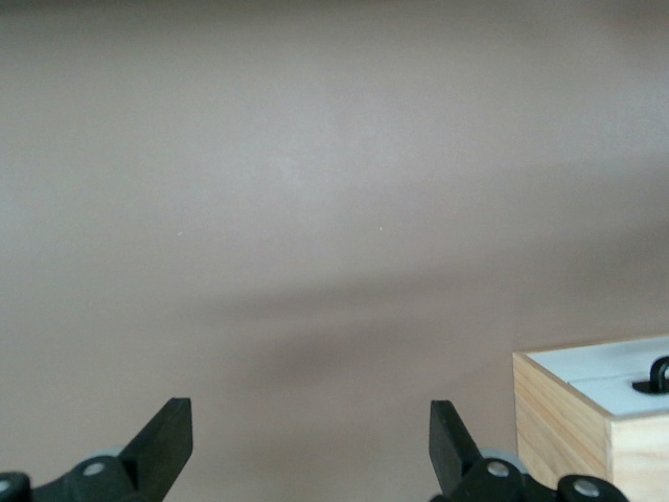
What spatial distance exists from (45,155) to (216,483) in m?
0.515

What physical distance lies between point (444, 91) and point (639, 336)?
18.25 inches

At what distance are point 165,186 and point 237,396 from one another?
309 millimetres

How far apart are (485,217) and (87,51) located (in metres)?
0.570

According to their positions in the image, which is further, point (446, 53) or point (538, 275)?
point (538, 275)

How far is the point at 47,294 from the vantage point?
1.798 feet

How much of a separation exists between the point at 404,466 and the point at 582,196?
474 millimetres

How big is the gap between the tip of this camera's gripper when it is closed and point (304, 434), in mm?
472

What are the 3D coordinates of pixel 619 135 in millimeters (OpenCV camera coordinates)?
(396, -169, 564)

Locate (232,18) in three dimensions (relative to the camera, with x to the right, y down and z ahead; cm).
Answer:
(-13.6, -30.6, 51.9)

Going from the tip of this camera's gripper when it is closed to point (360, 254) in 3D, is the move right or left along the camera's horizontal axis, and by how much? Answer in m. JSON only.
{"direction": "right", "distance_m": 0.041}

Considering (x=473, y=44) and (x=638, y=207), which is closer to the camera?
(x=473, y=44)

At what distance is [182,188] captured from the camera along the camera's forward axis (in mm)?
540

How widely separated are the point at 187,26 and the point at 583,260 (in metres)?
0.631

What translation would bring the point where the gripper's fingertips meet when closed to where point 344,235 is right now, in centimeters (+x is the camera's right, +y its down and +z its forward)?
(2.0, -8.9, 39.6)

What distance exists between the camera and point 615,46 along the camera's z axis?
0.549 meters

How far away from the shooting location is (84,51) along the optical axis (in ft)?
1.686

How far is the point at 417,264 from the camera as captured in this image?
0.571 meters

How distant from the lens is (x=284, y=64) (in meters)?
0.529

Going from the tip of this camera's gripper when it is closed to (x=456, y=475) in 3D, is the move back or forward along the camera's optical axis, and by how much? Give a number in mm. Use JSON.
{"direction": "back", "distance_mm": 50}

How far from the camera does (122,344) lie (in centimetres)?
56.2

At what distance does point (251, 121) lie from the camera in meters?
0.535

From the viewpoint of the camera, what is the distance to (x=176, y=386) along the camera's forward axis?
22.52 inches

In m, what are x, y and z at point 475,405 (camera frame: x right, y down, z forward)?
(0.204, 0.223, 0.599)
